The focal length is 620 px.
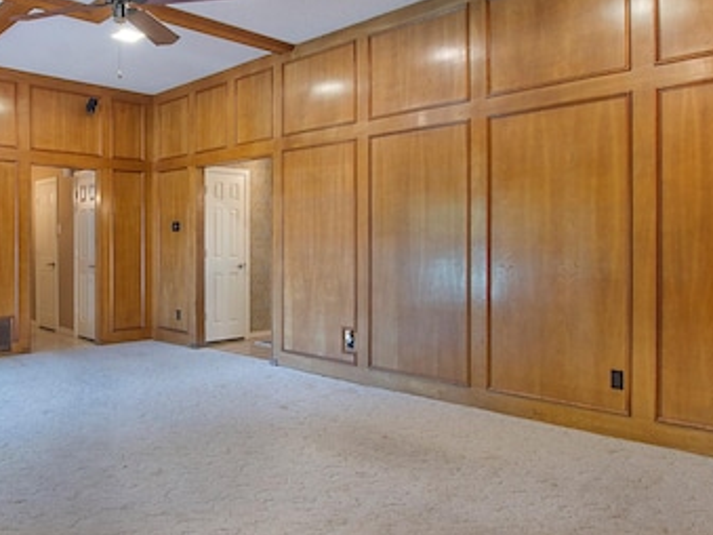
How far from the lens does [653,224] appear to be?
3.96 metres

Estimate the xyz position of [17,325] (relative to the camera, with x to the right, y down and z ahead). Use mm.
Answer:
(-3635, 626, 6156)

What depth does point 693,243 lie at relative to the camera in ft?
12.6

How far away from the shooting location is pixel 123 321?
7143 mm

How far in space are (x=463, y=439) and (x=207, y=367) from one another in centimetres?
278

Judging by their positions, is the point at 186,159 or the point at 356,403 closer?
the point at 356,403

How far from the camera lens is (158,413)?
416 centimetres

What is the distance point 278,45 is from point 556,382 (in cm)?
369

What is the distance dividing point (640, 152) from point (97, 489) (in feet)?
11.7

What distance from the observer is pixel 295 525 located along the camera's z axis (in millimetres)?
2614

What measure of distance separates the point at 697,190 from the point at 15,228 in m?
5.98

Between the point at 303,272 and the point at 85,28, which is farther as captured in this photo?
the point at 303,272

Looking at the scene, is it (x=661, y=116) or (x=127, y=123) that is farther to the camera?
(x=127, y=123)

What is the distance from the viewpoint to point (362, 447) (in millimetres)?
3680

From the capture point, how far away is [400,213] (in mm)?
5078

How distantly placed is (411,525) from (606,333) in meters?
2.05

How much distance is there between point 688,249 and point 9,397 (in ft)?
15.3

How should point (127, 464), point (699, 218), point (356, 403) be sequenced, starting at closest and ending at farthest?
1. point (127, 464)
2. point (699, 218)
3. point (356, 403)

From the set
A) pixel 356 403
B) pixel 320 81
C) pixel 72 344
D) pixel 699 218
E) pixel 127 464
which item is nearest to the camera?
pixel 127 464

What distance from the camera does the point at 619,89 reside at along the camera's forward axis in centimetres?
404

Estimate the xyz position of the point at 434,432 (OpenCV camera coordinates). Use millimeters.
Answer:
(449, 1022, 4033)

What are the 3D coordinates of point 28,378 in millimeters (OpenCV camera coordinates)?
(-2884, 974, 5070)

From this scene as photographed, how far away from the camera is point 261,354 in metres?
6.54
